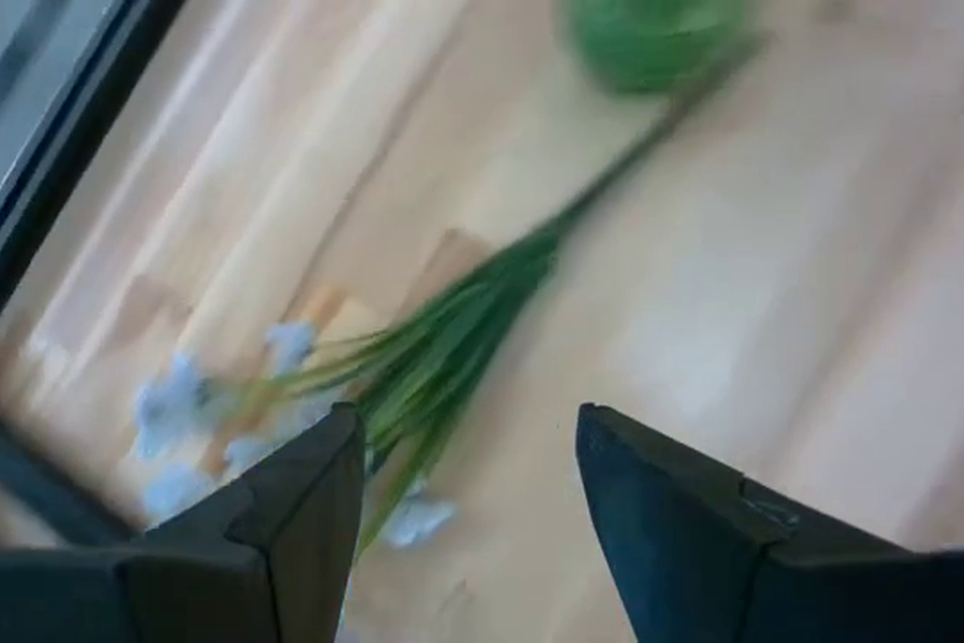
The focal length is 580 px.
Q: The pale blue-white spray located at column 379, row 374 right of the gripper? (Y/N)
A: N.
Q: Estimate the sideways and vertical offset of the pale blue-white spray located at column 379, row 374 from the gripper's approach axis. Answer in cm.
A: Left 3.0 cm, down 5.5 cm.
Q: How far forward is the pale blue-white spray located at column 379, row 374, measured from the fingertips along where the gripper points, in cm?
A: 14.4 cm.
